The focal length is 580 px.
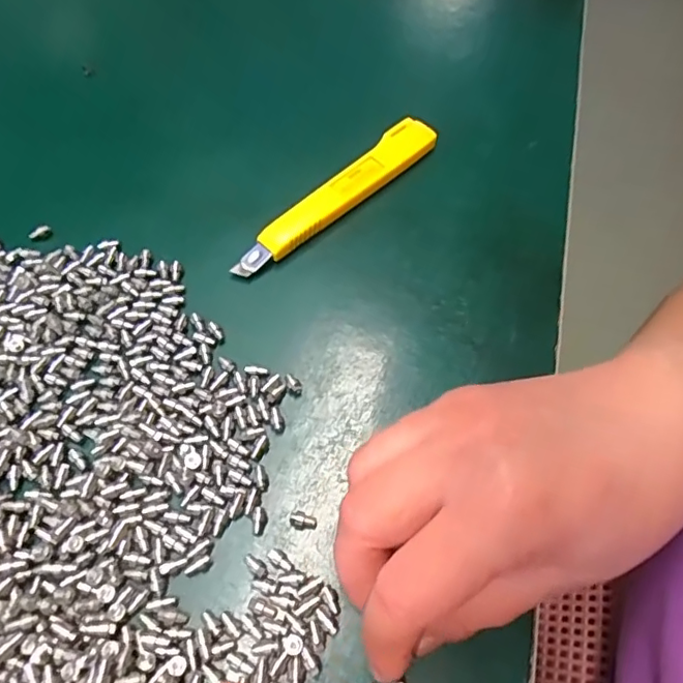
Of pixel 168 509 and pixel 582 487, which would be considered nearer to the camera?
pixel 582 487

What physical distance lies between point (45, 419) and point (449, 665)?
0.18 meters

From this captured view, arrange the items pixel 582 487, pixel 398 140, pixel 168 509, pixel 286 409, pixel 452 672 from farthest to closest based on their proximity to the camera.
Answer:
pixel 398 140 → pixel 286 409 → pixel 168 509 → pixel 452 672 → pixel 582 487

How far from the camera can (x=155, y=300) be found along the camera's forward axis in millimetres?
266

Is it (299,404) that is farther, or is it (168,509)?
(299,404)

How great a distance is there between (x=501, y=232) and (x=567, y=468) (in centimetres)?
15.7

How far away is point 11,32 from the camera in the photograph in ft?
1.79

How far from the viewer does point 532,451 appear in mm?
168

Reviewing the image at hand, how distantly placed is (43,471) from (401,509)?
0.14 m

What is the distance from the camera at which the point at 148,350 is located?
25.4 cm

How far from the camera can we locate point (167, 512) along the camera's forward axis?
221 mm

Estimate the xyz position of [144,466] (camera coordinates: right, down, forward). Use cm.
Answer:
(-7.7, 4.8, 22.5)

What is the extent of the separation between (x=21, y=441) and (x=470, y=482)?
0.18 meters

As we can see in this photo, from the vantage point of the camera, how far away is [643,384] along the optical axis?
0.643ft

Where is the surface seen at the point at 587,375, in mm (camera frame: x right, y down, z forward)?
(86, 12, 203)

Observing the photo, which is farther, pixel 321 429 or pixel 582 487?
pixel 321 429

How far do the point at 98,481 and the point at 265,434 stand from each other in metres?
0.07

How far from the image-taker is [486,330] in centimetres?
26.3

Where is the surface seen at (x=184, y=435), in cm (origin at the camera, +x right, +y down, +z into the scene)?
(-6.4, 3.8, 23.6)

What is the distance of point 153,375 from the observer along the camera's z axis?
24.9 cm

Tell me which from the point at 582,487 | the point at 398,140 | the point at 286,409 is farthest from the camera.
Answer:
the point at 398,140

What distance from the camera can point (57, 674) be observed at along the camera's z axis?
0.627ft

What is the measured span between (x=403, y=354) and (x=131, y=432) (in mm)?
117
